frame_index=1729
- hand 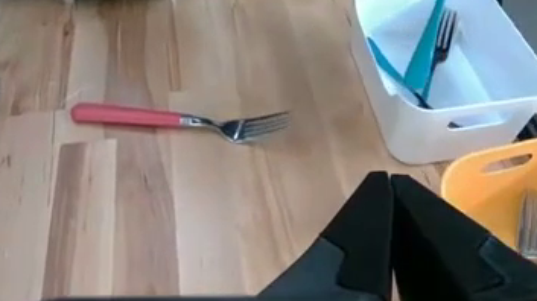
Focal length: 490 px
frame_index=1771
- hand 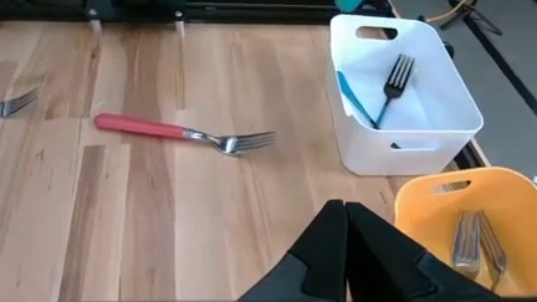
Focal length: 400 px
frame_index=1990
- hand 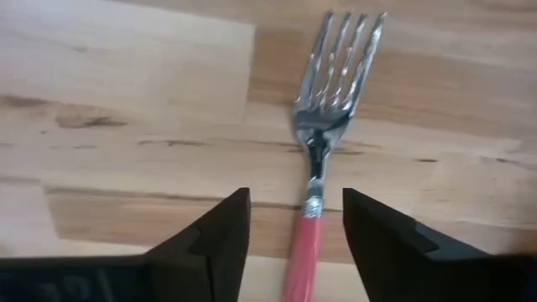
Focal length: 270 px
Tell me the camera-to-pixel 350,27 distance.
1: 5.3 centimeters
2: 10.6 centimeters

2: 10.6 centimeters

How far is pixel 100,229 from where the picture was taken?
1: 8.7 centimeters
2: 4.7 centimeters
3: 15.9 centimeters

3: 15.9 centimeters

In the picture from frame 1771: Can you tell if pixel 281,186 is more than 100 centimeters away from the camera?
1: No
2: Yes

1: No

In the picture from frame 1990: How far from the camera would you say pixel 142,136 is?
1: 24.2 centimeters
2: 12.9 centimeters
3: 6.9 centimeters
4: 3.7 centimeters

2: 12.9 centimeters

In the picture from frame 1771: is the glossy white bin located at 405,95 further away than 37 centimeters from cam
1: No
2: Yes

2: Yes

